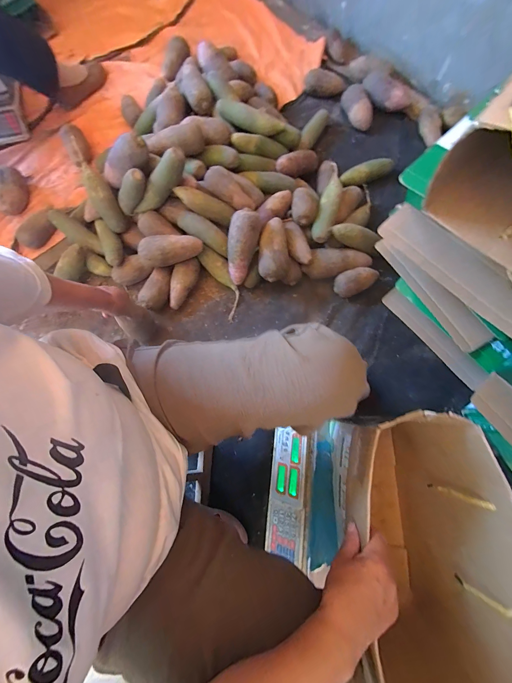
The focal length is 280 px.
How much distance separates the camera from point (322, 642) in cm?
27.2

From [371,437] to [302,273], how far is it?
527mm

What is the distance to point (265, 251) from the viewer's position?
2.361ft

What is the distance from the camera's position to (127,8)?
42.22 inches

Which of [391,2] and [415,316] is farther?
[391,2]

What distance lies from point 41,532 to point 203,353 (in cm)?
21.9

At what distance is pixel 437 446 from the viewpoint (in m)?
0.477

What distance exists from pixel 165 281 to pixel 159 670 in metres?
0.720

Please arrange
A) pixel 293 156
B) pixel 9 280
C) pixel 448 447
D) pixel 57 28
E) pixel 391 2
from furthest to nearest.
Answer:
pixel 57 28 > pixel 391 2 > pixel 293 156 > pixel 448 447 > pixel 9 280

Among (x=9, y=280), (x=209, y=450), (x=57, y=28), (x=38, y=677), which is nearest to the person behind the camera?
(x=38, y=677)

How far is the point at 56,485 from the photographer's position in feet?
0.666

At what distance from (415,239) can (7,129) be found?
4.215 ft

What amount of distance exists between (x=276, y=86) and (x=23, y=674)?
4.959ft

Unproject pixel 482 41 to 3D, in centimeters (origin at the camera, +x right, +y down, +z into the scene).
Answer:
(63.2, -83.6, 76.9)

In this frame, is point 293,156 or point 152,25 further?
point 152,25

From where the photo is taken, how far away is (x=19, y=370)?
196 millimetres

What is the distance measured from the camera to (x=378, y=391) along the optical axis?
726 millimetres

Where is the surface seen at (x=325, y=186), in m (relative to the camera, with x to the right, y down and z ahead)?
(0.201, -0.448, 0.801)

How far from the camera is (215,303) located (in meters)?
0.813

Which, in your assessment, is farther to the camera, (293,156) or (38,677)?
(293,156)

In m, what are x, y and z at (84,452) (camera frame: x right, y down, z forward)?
(-0.138, 0.090, 0.223)

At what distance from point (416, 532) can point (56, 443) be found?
2.278 ft

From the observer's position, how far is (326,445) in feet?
2.016
